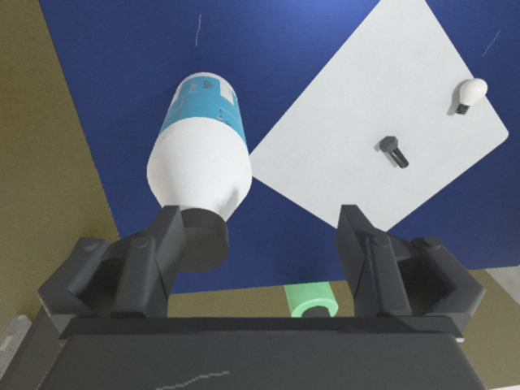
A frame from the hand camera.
Aligning the TCP with the bolt requires a shift to the right.
The lateral shift required before the jaws line up with the bottle is 3 centimetres left.
